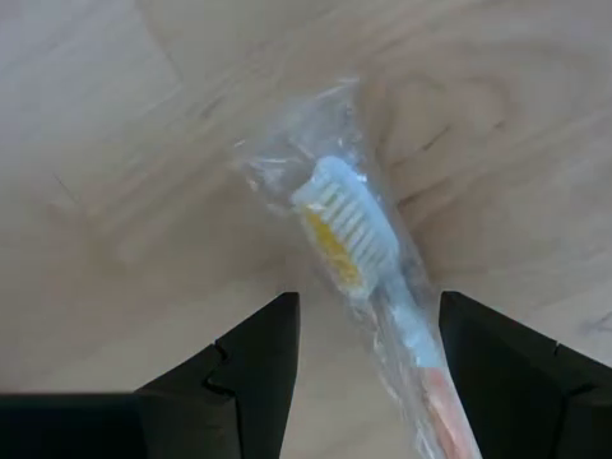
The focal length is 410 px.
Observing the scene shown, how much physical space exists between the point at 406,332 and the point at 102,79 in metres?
0.097

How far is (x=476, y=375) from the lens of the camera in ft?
0.272

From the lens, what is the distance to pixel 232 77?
0.091 metres

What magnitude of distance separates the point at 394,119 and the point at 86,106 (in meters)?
0.069

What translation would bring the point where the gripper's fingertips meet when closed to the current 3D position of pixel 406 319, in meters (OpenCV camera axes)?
(0.011, 0.004, 0.002)

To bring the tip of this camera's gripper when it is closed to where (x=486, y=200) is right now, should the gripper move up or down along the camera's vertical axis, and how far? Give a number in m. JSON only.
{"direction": "up", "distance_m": 0.027}

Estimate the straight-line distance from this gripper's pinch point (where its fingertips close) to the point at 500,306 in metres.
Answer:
0.036

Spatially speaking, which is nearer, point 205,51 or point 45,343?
point 205,51

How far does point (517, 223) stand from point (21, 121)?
0.120 meters

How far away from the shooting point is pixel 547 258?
10.3 centimetres

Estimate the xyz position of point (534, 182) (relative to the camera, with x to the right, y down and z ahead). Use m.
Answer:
(0.055, -0.011, 0.096)

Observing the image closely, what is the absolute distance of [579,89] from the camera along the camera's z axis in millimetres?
88

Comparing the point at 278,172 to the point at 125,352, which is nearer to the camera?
the point at 278,172

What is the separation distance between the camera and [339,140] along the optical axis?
0.095m

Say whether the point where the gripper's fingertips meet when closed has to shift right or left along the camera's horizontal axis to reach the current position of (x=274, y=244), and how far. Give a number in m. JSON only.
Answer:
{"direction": "left", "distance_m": 0.024}

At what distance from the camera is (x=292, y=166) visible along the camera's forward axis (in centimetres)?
9.8

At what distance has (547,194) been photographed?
3.82 inches

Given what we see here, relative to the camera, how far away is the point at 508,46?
0.086 metres

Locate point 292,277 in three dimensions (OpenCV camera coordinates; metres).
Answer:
(-0.003, 0.013, 0.109)

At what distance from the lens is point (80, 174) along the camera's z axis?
101mm

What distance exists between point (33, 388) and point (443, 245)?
12.7cm

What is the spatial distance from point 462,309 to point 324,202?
0.040 metres

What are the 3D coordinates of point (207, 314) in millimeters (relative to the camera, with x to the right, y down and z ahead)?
(-27, 23, 114)

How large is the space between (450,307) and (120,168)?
0.085 metres

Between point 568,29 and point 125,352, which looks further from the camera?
point 125,352
